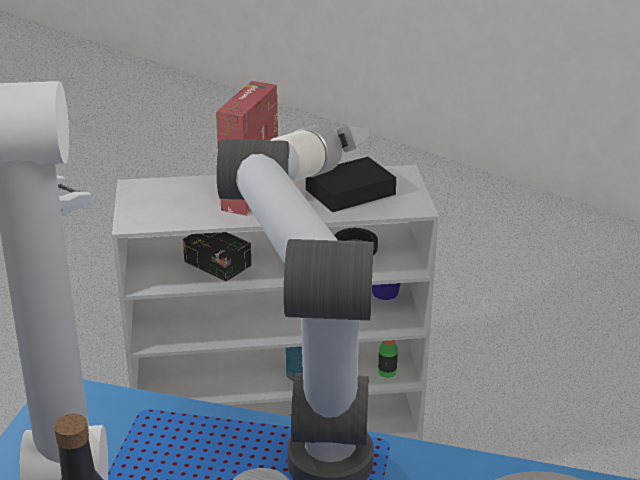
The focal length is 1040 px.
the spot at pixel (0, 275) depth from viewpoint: 3.40 m
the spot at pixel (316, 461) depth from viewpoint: 1.30 m
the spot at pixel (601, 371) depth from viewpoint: 2.98 m
